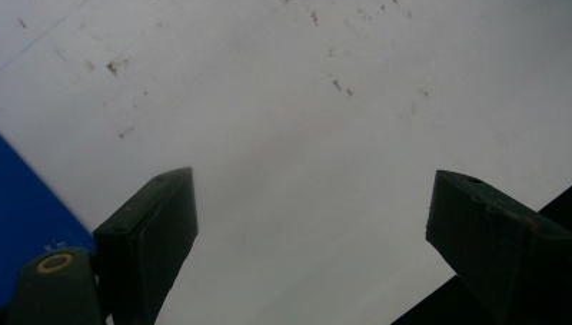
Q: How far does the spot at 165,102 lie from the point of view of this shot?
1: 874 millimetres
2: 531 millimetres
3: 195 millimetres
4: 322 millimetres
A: 3: 195 millimetres
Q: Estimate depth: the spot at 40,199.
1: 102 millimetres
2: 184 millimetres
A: 2: 184 millimetres
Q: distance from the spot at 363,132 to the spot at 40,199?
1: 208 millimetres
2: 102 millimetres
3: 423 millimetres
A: 1: 208 millimetres
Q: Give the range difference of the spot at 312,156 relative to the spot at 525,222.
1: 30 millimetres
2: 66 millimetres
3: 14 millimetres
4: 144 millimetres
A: 4: 144 millimetres
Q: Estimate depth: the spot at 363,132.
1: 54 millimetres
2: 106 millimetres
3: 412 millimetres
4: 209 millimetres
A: 4: 209 millimetres
